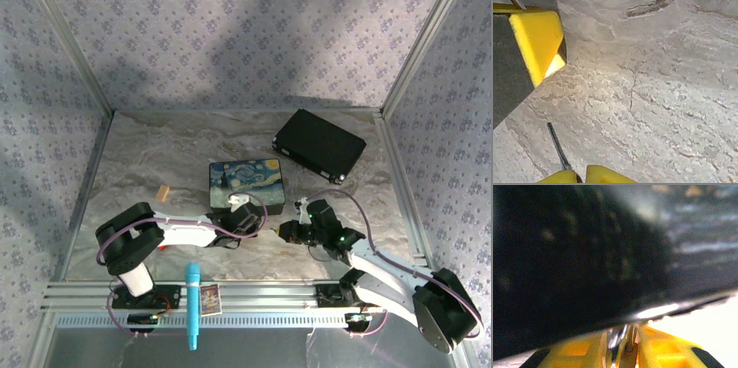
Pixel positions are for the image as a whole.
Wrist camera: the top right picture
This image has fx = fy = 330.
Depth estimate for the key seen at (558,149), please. ~185 mm
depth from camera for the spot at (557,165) ~192 mm
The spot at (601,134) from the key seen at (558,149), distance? ~32 mm
